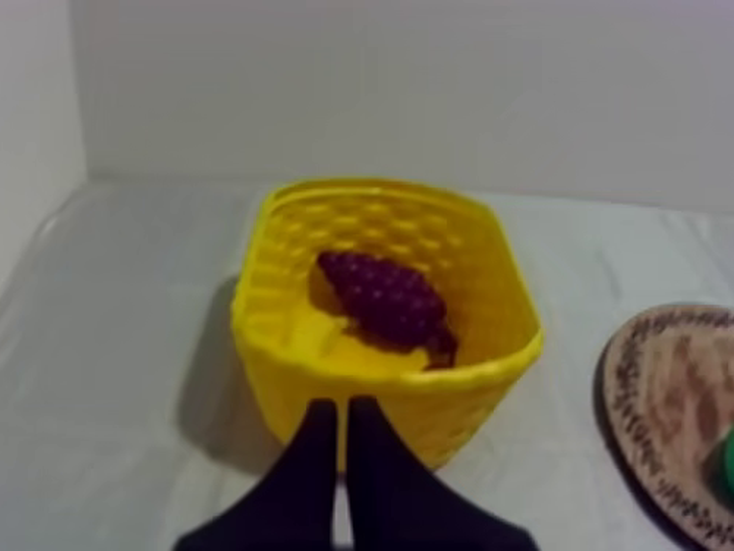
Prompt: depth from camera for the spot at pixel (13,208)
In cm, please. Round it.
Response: 51

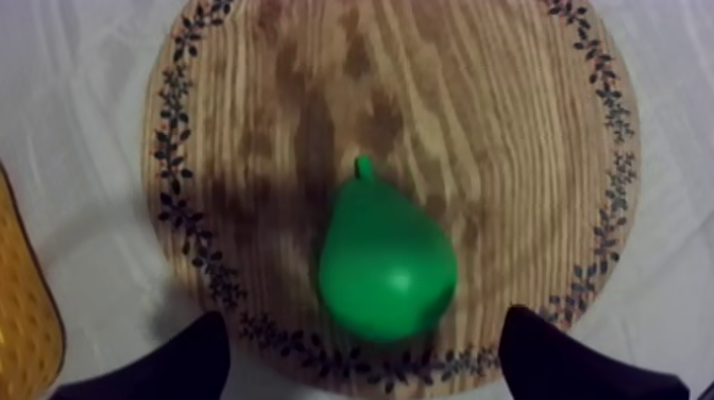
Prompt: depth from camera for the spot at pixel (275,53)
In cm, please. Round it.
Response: 24

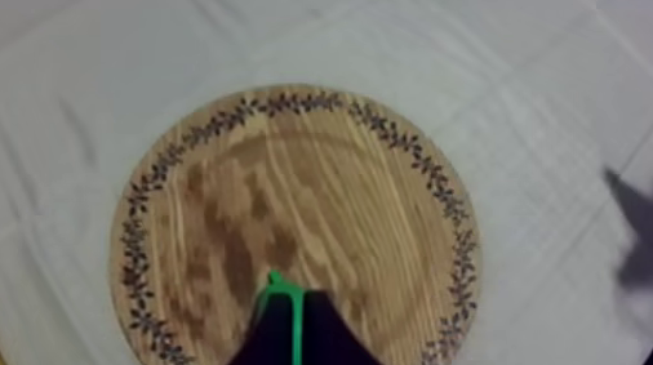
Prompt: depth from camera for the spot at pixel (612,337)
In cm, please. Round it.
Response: 42

